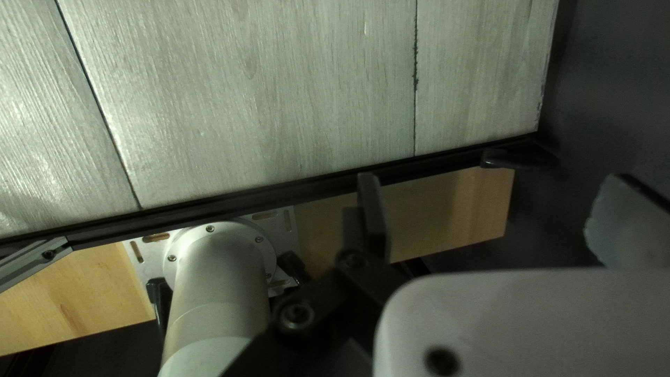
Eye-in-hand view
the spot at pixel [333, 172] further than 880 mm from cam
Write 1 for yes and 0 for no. 0
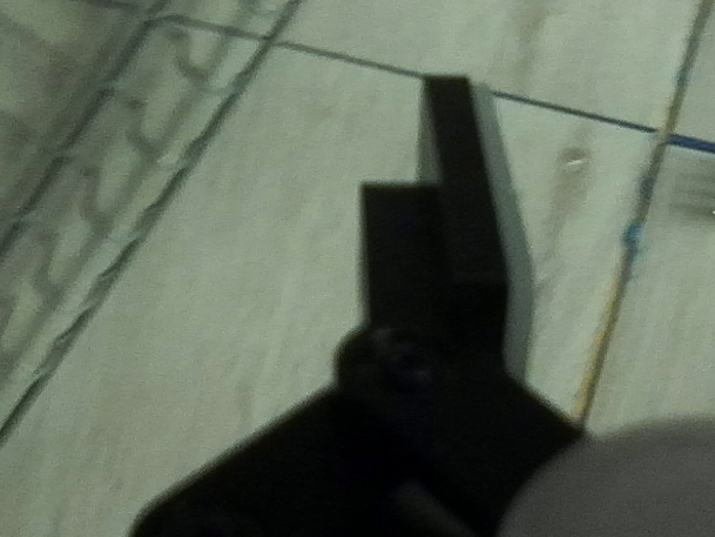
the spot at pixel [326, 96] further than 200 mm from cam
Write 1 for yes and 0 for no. 1
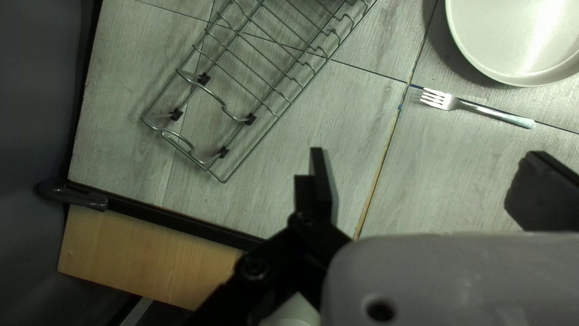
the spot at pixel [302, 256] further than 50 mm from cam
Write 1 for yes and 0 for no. 1
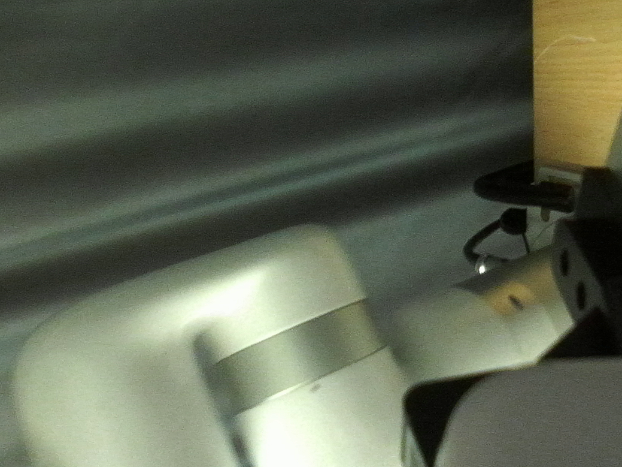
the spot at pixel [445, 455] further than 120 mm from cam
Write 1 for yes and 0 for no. 0
